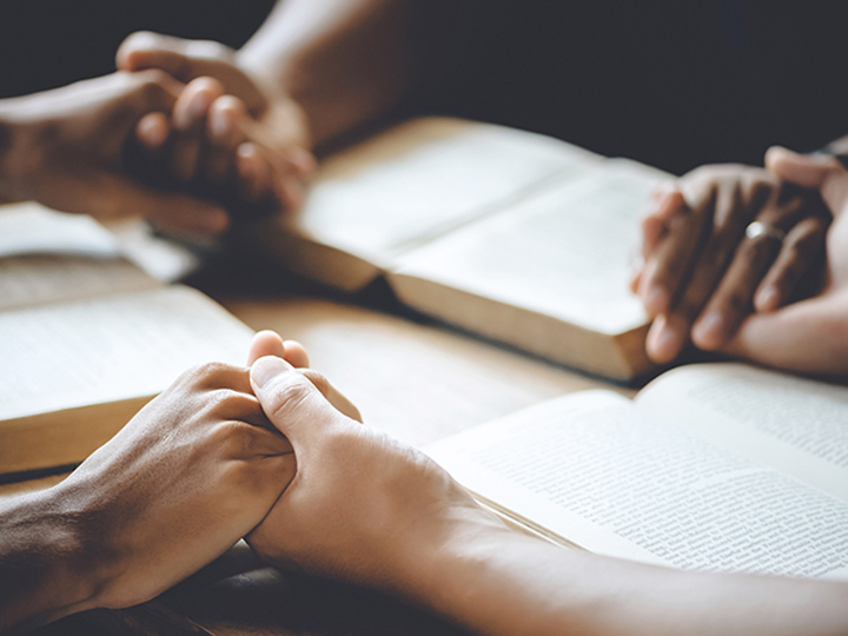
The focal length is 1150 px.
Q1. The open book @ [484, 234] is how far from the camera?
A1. 843 mm.

